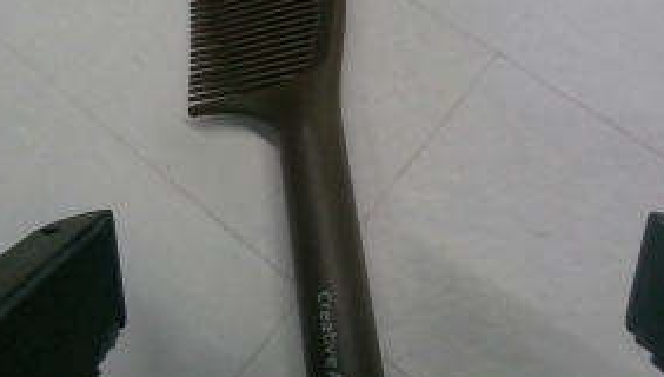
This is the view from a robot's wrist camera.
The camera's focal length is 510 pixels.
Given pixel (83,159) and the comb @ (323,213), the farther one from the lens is pixel (83,159).
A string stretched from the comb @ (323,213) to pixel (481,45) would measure 0.074 m.
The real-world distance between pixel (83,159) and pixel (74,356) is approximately 0.100 m.
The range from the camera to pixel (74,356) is 0.076 m.
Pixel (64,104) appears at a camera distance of 0.167 m.
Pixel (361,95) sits 0.158 m from the camera.
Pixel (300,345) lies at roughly 0.141 m from the camera.
